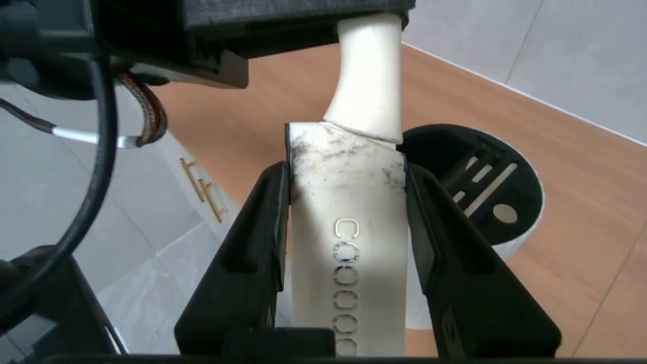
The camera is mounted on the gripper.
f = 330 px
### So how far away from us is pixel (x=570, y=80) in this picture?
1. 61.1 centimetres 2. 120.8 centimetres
1.

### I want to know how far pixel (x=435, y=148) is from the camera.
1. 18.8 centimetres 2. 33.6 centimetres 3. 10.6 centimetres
2.

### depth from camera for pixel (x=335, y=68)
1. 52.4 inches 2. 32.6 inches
2.

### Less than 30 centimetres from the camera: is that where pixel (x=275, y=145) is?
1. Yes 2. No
2.

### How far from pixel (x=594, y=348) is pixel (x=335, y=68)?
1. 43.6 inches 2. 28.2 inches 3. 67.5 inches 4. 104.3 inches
2.

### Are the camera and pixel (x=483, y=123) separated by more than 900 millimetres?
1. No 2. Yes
1.

